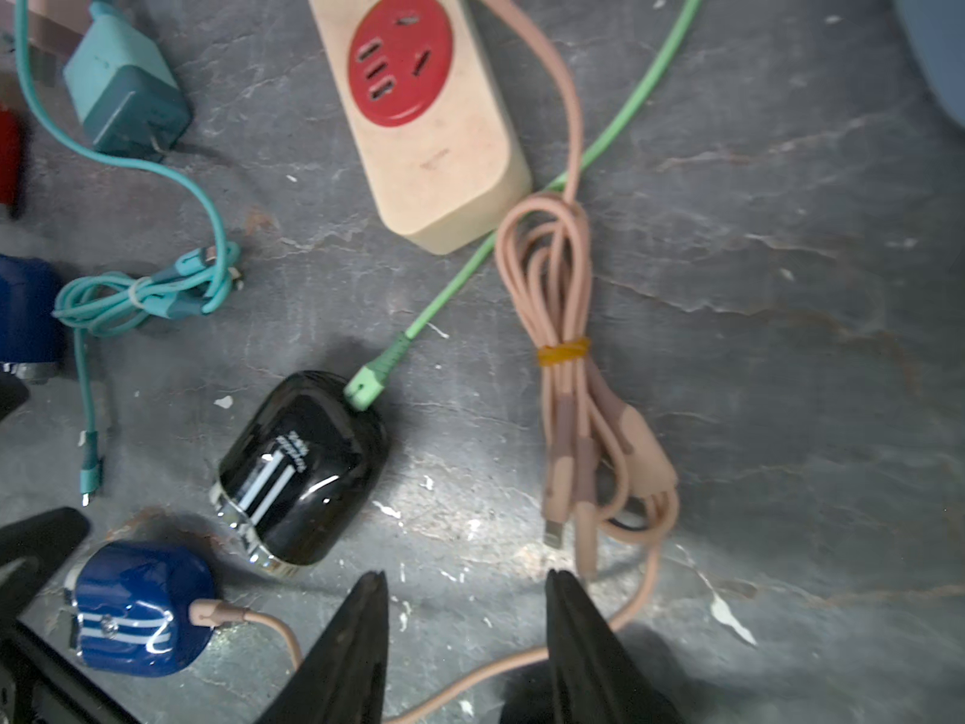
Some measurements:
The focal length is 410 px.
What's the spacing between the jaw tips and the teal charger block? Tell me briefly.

23.2 cm in a straight line.

